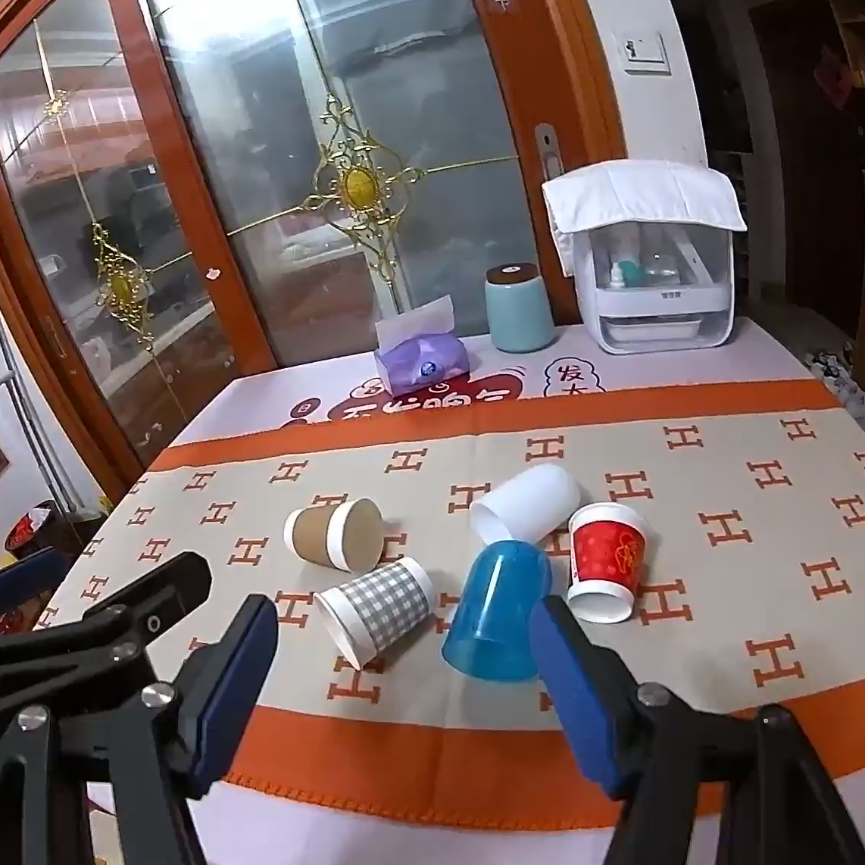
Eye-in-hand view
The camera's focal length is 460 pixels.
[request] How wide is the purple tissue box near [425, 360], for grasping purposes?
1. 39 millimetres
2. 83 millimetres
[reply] 2
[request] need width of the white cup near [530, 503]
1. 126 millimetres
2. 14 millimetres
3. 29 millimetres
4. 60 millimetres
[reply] 4
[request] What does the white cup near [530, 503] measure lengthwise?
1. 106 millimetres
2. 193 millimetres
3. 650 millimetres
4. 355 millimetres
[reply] 1
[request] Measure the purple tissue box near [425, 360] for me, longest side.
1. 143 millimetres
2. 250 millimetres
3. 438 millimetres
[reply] 1
